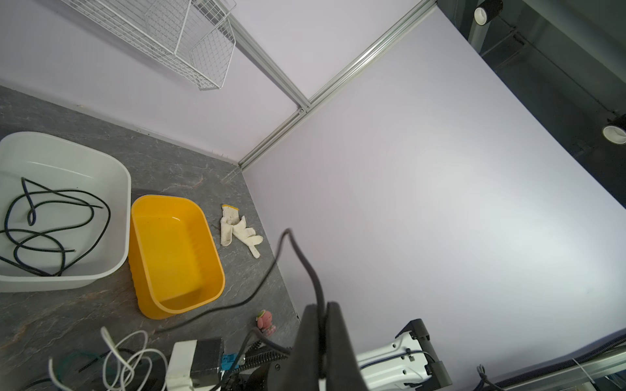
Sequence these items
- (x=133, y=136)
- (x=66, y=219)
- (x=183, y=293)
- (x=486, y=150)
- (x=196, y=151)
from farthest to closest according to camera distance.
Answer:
(x=196, y=151) → (x=486, y=150) → (x=133, y=136) → (x=183, y=293) → (x=66, y=219)

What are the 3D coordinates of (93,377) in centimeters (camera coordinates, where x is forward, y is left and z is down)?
(32.4, 33.1, 25.5)

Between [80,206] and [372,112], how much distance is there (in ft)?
2.71

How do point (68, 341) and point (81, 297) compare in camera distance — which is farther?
point (81, 297)

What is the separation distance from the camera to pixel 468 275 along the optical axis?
0.65 meters

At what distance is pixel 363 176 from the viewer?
2.639ft

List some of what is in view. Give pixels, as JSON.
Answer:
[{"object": "black cable", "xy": [299, 253]}]

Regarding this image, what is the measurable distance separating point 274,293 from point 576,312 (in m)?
0.82

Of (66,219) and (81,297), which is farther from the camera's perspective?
(66,219)

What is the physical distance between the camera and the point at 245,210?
2.781 ft

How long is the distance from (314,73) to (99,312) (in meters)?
0.82

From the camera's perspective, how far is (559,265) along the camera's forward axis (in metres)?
0.57

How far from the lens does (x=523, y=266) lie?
601 mm

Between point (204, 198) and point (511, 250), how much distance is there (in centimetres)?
91.2

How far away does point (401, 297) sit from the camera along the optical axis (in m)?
0.71

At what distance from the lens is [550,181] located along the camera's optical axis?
23.65 inches

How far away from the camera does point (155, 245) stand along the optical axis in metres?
0.49

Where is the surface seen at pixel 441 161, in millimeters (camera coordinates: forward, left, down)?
(712, -401, -95)
